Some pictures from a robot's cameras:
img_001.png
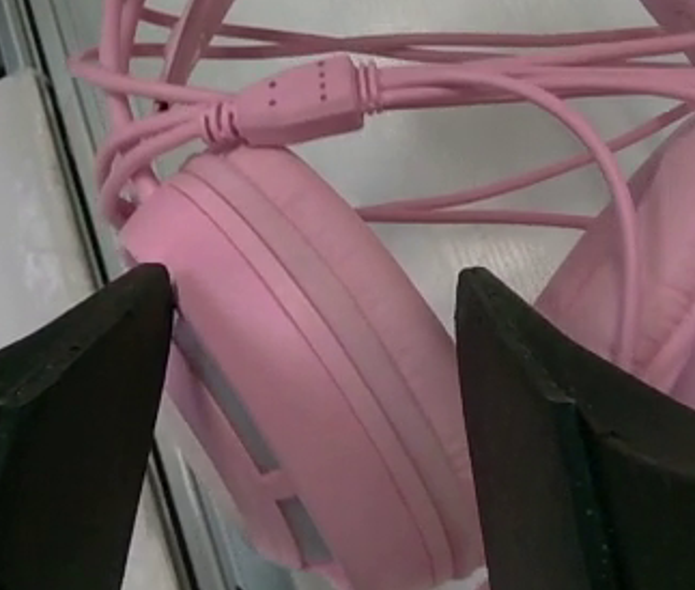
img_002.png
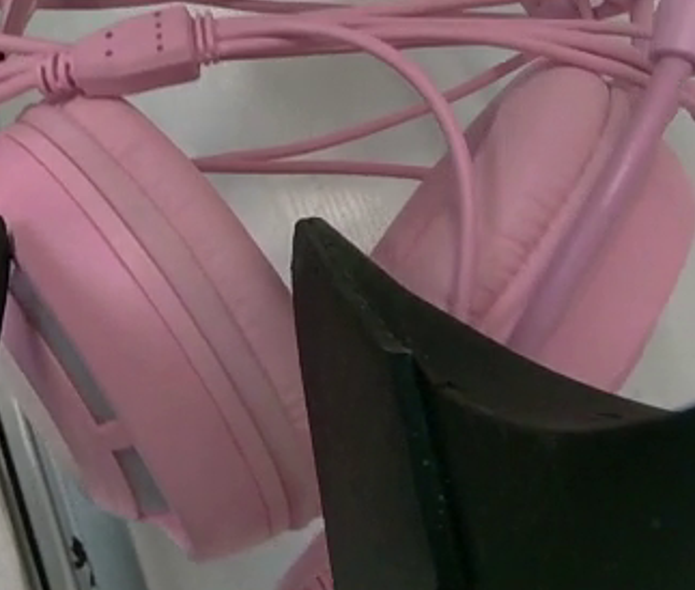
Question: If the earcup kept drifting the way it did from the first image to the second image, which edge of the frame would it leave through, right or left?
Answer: left

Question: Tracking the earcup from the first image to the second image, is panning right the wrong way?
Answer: yes

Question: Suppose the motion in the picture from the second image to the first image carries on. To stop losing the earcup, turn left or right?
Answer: right

